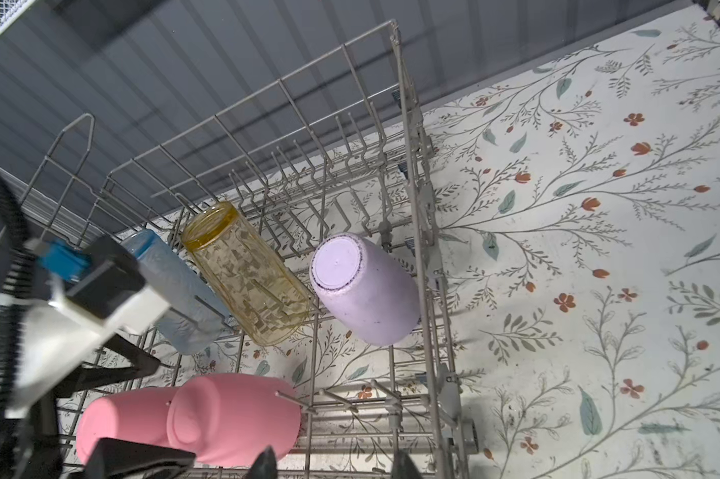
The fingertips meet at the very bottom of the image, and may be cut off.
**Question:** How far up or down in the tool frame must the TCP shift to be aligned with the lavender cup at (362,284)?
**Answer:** Down: 0.032 metres.

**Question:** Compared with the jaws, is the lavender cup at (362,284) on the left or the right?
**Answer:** Right.

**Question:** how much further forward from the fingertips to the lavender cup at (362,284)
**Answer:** 0.163 metres.

